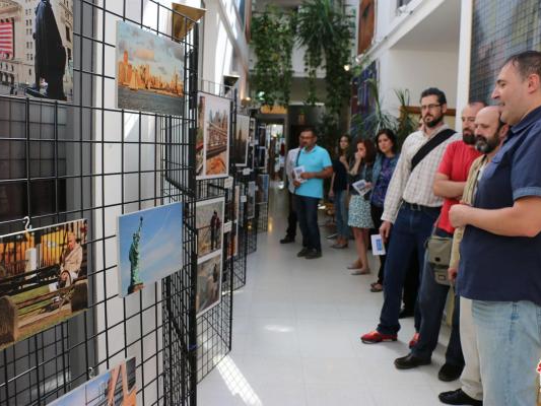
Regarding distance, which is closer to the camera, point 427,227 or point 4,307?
point 4,307

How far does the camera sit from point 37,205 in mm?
1651

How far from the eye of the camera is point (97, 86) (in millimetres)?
1792

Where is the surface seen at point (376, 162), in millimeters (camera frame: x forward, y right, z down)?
(4749, 1047, -397)

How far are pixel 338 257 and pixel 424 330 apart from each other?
302 cm

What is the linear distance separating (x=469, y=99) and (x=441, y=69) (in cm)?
351

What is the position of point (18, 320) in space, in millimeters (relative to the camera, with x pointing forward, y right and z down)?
(989, -512, 238)

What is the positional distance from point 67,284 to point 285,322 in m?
2.70

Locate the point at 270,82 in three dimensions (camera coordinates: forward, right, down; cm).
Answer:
(1006, 0, -252)

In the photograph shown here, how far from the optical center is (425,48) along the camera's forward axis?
662cm

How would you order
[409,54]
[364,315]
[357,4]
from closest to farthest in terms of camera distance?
1. [364,315]
2. [409,54]
3. [357,4]

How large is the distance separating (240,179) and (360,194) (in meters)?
1.29

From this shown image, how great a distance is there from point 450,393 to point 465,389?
98 mm

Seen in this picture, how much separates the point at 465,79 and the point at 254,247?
342 centimetres

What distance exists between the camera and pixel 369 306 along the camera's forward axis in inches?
162

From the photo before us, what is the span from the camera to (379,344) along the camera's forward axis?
3.28 m

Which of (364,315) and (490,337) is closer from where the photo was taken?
(490,337)

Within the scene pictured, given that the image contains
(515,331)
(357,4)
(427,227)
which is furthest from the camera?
(357,4)

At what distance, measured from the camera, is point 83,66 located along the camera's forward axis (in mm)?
1775

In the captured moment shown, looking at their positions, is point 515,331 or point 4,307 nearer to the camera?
point 4,307

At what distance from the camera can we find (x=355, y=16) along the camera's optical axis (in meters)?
9.89

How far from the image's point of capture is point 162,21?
7.47 feet

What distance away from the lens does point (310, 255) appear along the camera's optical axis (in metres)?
5.82
